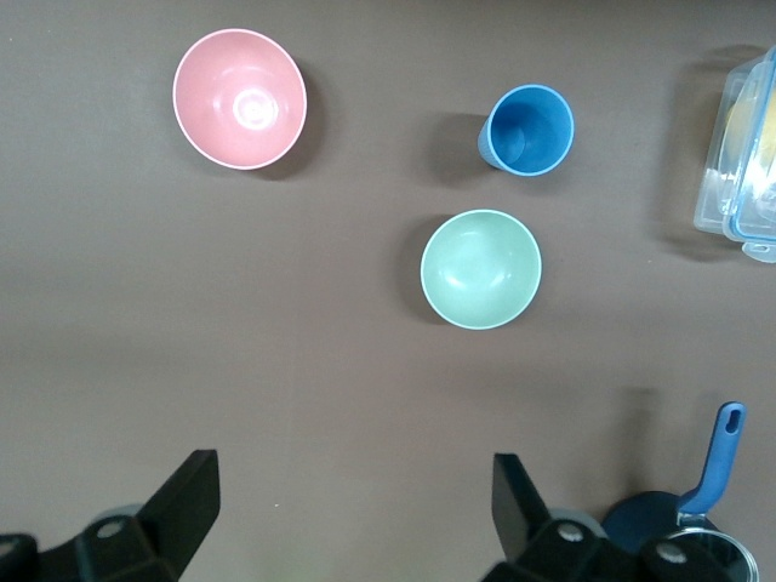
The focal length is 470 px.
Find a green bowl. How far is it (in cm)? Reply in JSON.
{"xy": [480, 266], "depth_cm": 56.8}
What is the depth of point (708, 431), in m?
0.629
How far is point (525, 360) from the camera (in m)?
0.601
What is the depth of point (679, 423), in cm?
62.5
